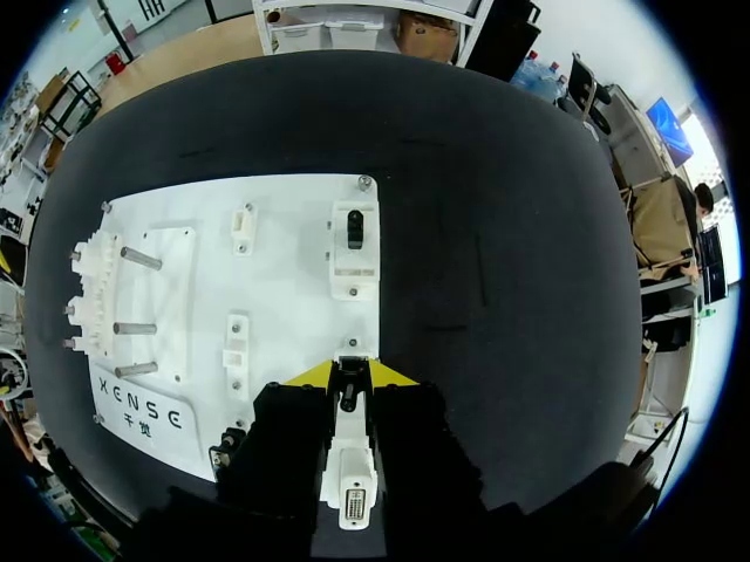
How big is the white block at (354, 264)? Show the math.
True size ≈ 6.3 cm
Endpoints: (354, 200), (354, 300)
Size in pixels = 300 − 200 = 100 px
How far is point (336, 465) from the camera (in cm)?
12.4
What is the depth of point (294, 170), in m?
0.180
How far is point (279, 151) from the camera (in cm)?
18.3
